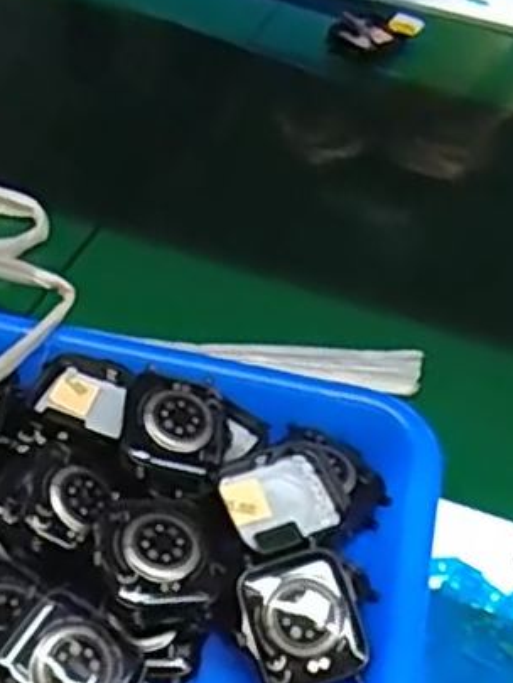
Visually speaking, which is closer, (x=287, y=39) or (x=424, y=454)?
(x=424, y=454)

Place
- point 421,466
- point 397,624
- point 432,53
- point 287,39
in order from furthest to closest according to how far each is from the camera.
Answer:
point 432,53, point 287,39, point 421,466, point 397,624

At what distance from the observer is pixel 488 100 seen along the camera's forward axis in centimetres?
92.9

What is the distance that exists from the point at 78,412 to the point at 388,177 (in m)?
0.603

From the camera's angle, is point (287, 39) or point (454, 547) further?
point (287, 39)

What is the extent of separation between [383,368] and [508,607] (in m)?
0.113

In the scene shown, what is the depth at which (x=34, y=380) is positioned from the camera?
0.379 m

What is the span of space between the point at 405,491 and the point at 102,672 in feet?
0.401

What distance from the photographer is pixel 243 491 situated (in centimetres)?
35.3

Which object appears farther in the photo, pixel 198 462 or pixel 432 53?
pixel 432 53

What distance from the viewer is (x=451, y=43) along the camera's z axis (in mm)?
911

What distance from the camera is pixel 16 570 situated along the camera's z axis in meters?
0.337

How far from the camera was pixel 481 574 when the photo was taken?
37.2 cm

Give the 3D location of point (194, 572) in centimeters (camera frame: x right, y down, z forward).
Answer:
(-2.0, 7.4, 33.0)

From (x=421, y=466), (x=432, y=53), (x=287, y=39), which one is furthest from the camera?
(x=432, y=53)

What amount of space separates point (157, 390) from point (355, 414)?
0.074m

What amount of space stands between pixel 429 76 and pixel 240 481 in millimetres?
650

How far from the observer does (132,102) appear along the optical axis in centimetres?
236.9

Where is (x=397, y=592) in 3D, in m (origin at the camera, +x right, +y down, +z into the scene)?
(0.046, 0.082, 0.337)

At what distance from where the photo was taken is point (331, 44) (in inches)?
25.16

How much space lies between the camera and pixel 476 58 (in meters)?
0.915

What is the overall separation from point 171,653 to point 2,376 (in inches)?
4.43

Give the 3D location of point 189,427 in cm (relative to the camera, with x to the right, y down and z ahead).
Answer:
(-2.3, 3.0, 36.1)
